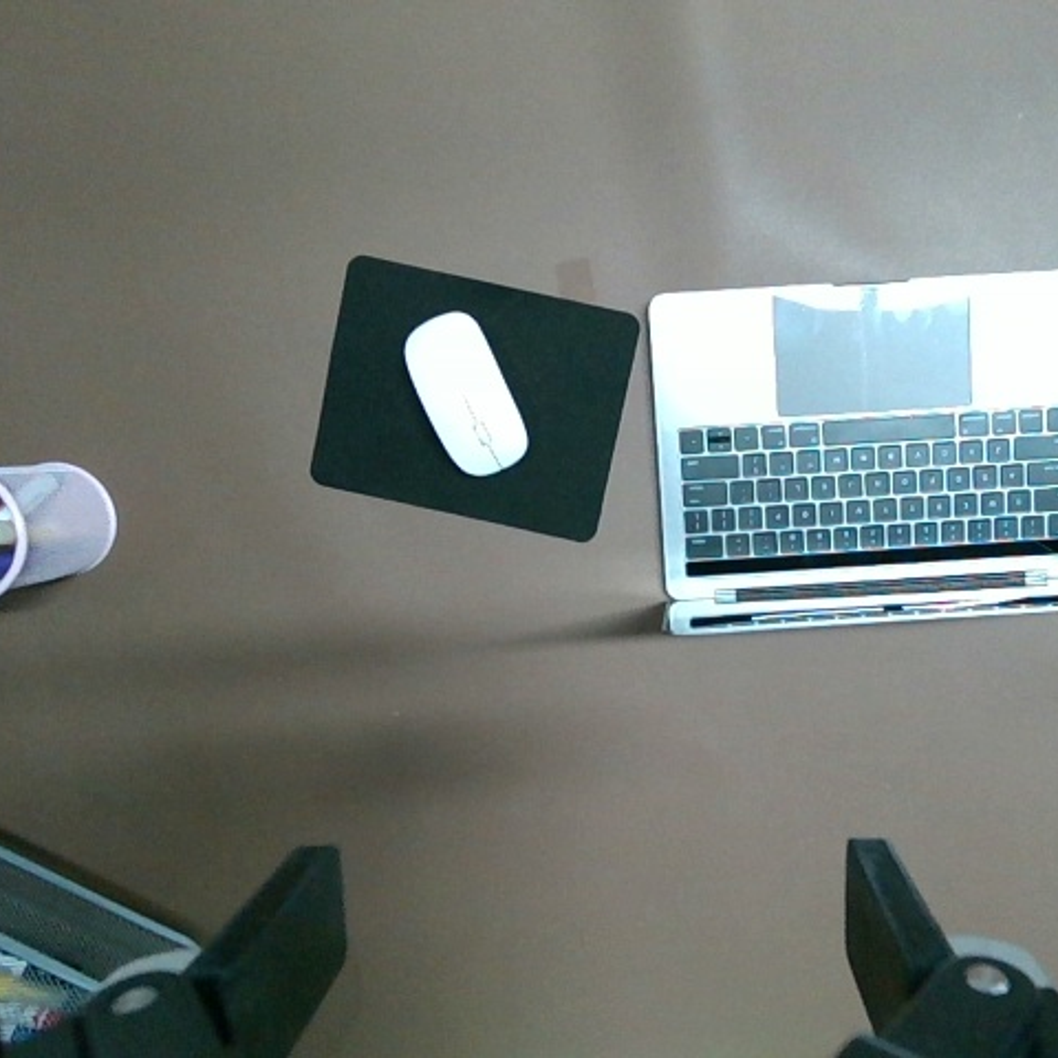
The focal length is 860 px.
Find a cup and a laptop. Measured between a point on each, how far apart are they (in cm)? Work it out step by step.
Cup: at (36, 523), depth ≈ 53.6 cm
Laptop: at (873, 446), depth ≈ 59.0 cm
Difference in the image plane ≈ 54.6 cm
Depth difference = 59.0 - 53.6 = 5.4 cm
Distance = √(difference in the image plane² + depth difference²) = √(54.6² + 5.4²) = 54.9 cm
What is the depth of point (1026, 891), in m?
0.63
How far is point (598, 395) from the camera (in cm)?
59.4
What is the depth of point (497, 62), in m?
0.57
